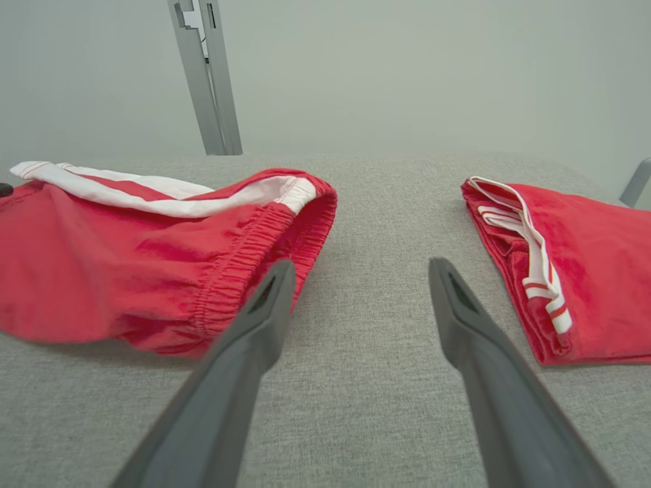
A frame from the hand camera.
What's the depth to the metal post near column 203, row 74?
61.6 centimeters.
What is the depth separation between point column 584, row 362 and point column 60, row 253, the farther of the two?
3.8 centimeters.
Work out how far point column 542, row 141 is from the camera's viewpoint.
70.2 centimeters.
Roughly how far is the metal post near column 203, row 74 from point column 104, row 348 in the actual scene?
57.0 centimeters.
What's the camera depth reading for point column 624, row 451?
14.5 centimeters.
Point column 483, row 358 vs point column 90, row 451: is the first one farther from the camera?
No.
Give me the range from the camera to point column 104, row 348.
19.0 centimeters.
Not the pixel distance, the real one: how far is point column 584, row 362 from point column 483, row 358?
16.0 centimeters.
